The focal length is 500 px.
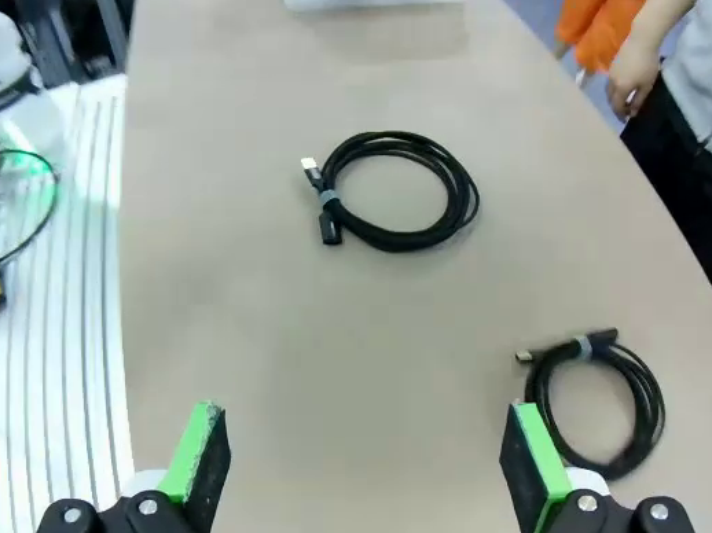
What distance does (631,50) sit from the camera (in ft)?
2.25

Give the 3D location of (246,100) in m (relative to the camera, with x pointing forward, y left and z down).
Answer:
(0.566, 0.130, -0.199)

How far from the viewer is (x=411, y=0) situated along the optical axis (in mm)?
693

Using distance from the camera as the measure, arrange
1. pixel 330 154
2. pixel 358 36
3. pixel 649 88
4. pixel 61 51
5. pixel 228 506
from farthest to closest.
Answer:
pixel 61 51
pixel 649 88
pixel 358 36
pixel 330 154
pixel 228 506

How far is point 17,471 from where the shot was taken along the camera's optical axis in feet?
1.50

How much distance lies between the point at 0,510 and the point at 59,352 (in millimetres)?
217

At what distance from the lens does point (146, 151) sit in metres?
0.52

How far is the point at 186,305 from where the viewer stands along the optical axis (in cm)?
42.2

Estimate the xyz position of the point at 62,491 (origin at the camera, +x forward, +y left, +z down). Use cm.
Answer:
(45.3, 33.2, 25.0)

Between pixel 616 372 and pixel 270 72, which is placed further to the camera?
pixel 270 72

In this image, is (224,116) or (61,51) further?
(61,51)

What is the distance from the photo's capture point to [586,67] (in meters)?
1.66

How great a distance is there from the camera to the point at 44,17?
5.210ft

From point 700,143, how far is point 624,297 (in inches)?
13.43

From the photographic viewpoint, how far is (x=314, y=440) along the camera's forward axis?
1.197ft

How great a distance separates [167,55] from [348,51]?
252 millimetres

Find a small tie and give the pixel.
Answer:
[329,195]

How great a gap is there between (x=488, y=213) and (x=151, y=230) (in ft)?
1.10
